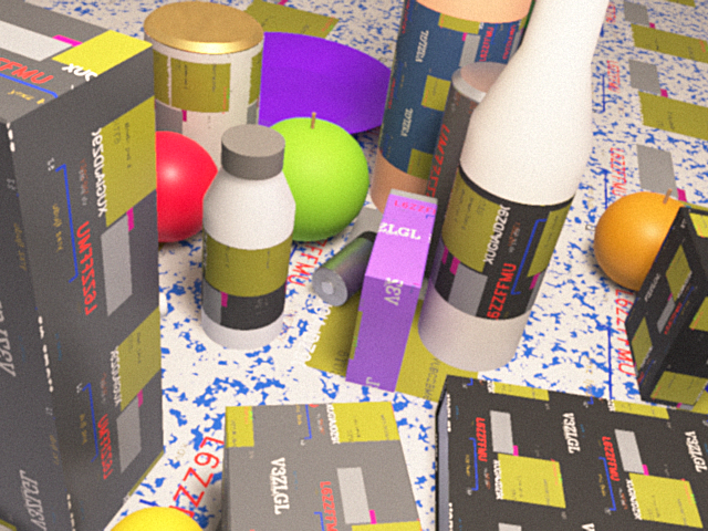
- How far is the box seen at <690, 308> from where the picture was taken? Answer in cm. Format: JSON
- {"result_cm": 38.8}
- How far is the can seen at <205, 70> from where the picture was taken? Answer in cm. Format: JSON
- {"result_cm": 46.6}
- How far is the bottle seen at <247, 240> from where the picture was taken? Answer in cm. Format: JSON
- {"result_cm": 37.4}
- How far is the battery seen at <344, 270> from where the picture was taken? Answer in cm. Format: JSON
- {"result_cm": 44.7}
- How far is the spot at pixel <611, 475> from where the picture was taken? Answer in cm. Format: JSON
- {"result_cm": 34.9}
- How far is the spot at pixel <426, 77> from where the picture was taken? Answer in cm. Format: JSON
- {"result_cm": 46.8}
